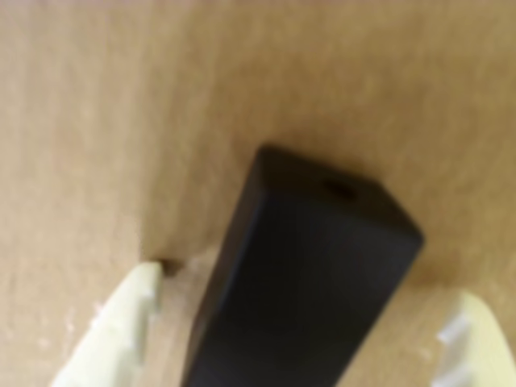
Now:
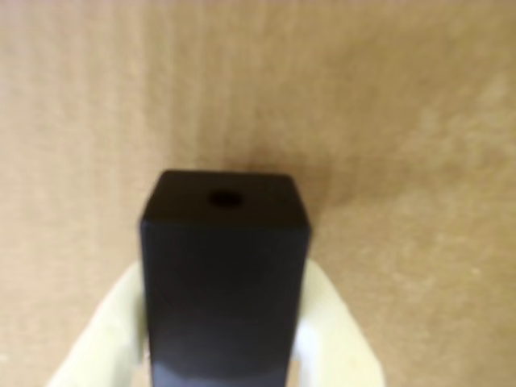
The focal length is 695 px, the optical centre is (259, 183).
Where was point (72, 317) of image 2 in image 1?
[81, 286]
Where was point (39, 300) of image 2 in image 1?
[41, 258]
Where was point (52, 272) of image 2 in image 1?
[72, 222]
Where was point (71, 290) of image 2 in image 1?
[90, 250]
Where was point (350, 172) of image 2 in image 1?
[496, 148]
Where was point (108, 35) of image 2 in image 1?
out of view
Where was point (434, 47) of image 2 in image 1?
out of view
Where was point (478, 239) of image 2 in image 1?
out of view
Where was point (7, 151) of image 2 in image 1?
[61, 42]
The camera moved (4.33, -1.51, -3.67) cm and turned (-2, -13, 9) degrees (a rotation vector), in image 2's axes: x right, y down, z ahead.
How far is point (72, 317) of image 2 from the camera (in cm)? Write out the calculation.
Match in image 1: (81, 286)
Lens distortion: small
Without the rotation = (81, 286) rotated by (2, 13, -9) degrees = (258, 272)
Parallax in x = 258 − 72 = 186 px
Pixels from centre = 258 − 259 = -1 px
Depth = (focal length × move right − pixels from centre × move ahead) ÷ parallax = (695 × 4.33 − (-1) × (-3.67)) ÷ 186 = (3009.35 − 3.67) ÷ 186 = 3005.68 ÷ 186 = 16.2 cm
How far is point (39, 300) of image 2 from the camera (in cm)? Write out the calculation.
Match in image 1: (41, 258)
Lens distortion: small
Without the rotation = (41, 258) rotated by (2, 13, -9) degrees = (217, 251)
Parallax in x = 217 − 39 = 178 px
Pixels from centre = 217 − 259 = -42 px
Depth = (focal length × move right − pixels from centre × move ahead) ÷ parallax = (695 × 4.33 − (-42) × (-3.67)) ÷ 178 = (3009.35 − 154.14) ÷ 178 = 2855.21 ÷ 178 = 16.0 cm
